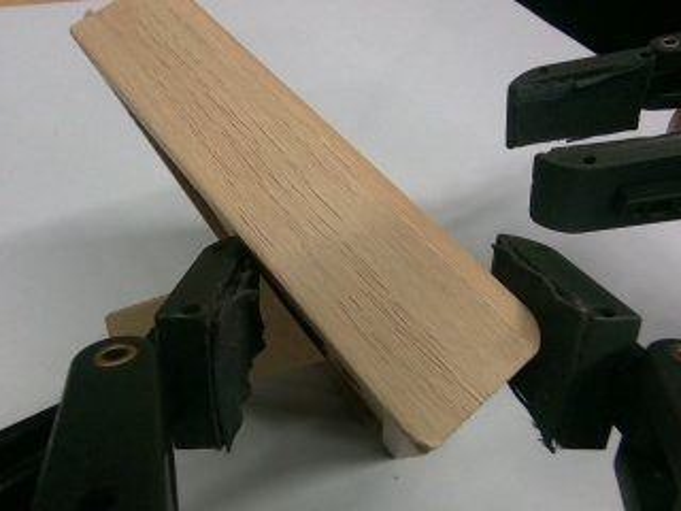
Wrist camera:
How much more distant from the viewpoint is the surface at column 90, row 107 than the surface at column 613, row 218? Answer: 5.3in.
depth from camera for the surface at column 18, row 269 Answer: 7.2in.
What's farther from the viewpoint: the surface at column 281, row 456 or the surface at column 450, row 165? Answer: The surface at column 450, row 165.
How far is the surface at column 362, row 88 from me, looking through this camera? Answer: 12.8in.
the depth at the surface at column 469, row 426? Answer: 7.4in.
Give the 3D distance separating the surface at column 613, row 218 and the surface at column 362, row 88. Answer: 9.6in.
